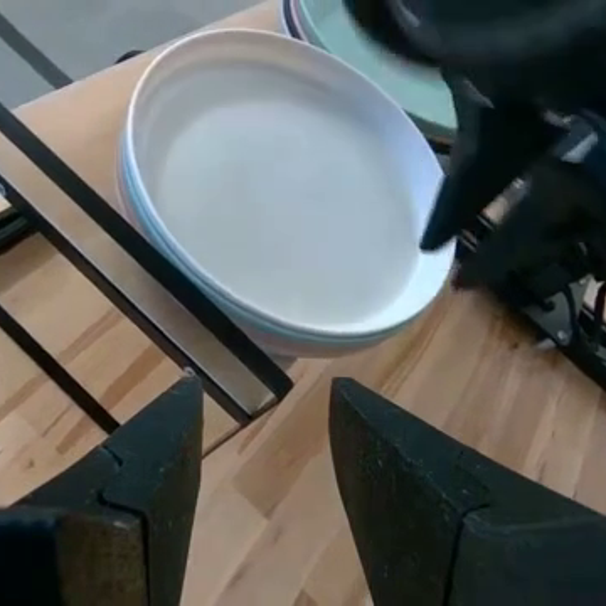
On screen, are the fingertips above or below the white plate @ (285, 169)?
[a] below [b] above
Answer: a
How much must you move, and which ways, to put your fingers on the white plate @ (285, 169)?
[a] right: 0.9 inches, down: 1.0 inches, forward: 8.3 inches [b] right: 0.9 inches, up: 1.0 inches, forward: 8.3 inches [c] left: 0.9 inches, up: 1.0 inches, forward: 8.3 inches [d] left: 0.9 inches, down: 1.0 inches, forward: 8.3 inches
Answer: b
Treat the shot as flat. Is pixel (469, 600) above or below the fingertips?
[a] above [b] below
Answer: b
